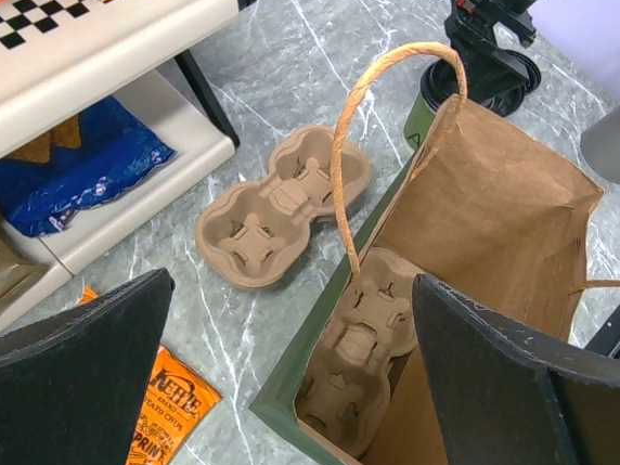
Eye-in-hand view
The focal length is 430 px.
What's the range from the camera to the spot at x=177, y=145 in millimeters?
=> 498 millimeters
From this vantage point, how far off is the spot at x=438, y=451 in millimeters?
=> 287 millimeters
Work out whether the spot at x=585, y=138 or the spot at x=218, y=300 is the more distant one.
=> The spot at x=585, y=138
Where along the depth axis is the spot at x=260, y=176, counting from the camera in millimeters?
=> 531 millimeters
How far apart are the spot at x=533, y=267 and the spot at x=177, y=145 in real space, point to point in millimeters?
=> 393 millimeters
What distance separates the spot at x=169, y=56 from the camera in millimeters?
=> 316 millimeters
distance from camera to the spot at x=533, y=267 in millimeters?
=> 306 millimeters
